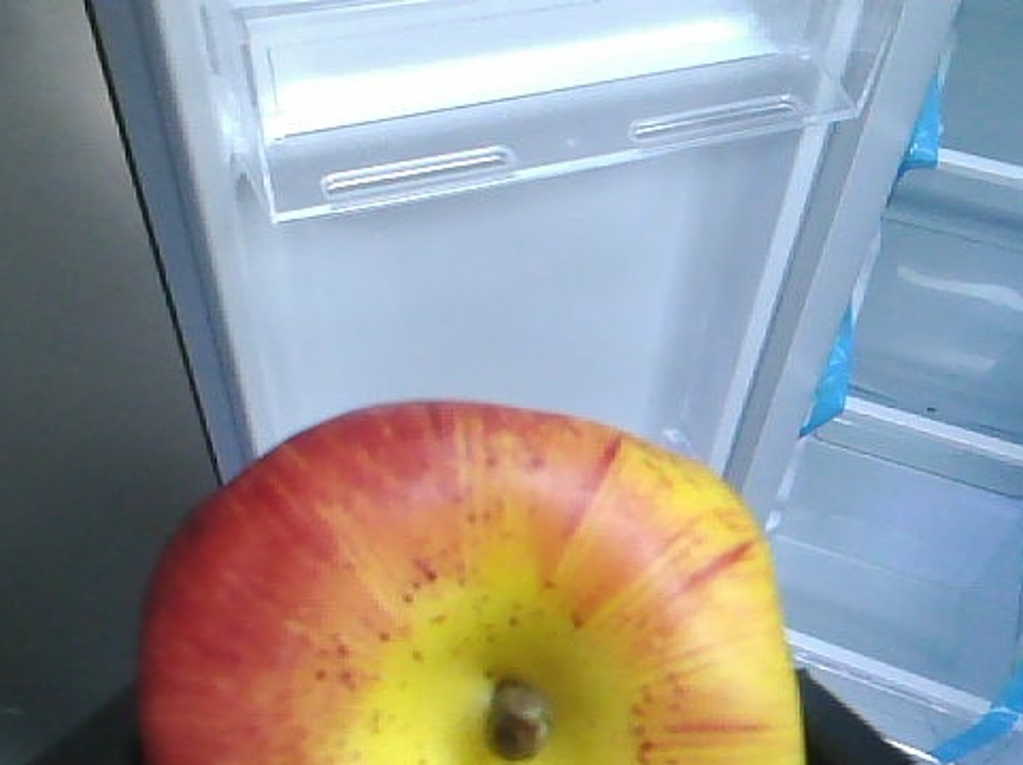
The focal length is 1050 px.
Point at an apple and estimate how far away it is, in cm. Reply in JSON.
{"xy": [473, 710], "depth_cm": 9.8}
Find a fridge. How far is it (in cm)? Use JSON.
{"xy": [832, 245], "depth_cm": 65.6}
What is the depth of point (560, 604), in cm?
9.8
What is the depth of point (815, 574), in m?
1.459
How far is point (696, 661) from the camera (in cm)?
9.7
